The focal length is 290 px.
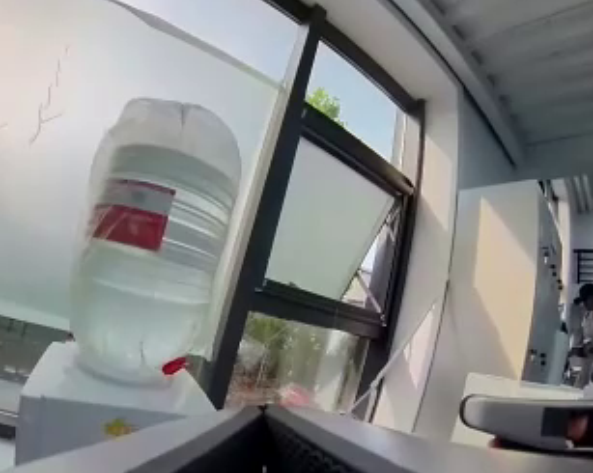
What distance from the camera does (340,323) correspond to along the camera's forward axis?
132.9cm

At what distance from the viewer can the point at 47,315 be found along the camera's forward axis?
703 mm

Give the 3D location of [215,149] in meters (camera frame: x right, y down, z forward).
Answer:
(-0.132, -0.147, 0.469)

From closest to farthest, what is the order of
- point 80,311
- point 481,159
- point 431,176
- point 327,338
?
point 80,311, point 327,338, point 431,176, point 481,159

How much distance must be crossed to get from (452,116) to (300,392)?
185.4 cm

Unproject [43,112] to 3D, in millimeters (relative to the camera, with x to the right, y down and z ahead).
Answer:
(-817, -437, 734)

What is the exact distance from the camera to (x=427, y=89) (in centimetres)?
181.4

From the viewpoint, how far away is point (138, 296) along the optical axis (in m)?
0.372

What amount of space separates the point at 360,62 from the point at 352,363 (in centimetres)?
178.5

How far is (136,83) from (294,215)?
82.1 cm

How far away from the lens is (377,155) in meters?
1.569

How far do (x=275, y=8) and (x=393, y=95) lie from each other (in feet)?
2.974

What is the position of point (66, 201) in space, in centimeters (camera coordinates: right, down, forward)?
(-72.6, -12.8, 77.1)

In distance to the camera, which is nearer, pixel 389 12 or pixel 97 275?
pixel 97 275

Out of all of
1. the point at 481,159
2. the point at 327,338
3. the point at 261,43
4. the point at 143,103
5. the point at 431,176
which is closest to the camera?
the point at 143,103

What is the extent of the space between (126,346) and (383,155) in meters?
1.758

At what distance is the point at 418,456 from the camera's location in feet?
0.192

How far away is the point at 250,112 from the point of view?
119.6cm

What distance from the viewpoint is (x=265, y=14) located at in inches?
51.23

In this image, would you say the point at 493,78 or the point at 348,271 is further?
the point at 493,78

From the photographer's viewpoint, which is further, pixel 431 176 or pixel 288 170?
pixel 431 176

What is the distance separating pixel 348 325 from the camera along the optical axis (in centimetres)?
136.0

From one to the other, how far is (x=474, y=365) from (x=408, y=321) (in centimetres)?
40.7
